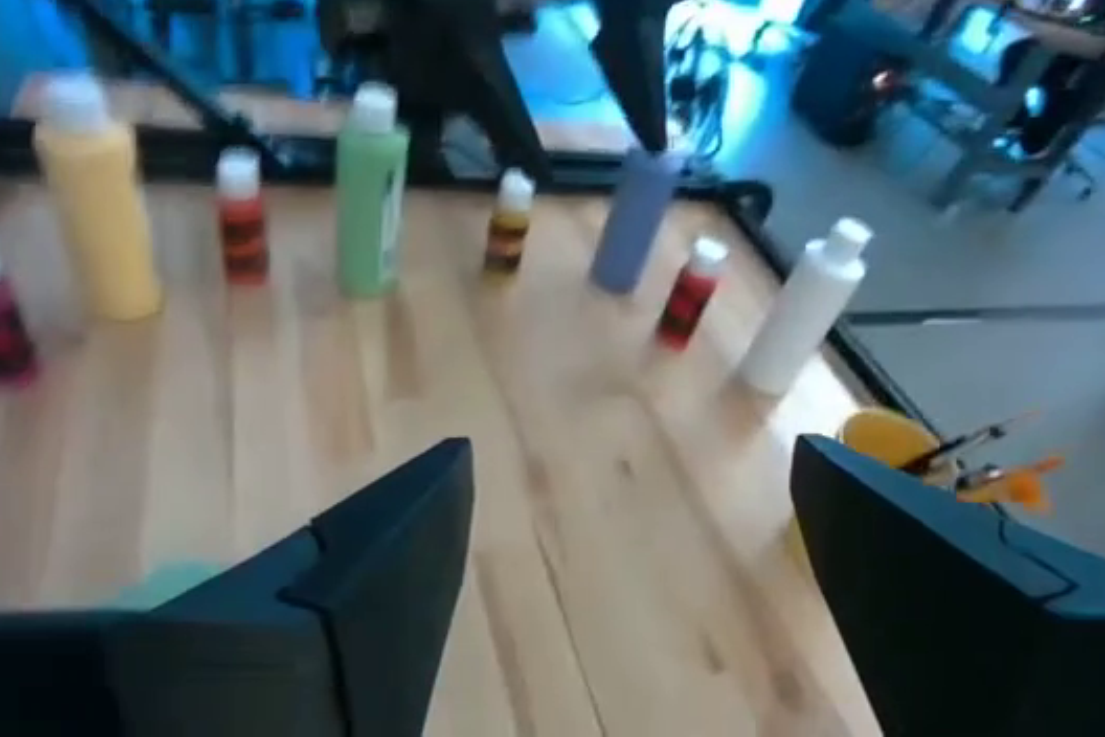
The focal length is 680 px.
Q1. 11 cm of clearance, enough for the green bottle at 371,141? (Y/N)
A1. Y

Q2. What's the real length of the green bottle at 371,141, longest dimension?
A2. 16.6 cm

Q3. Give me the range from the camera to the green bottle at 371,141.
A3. 48.1 cm

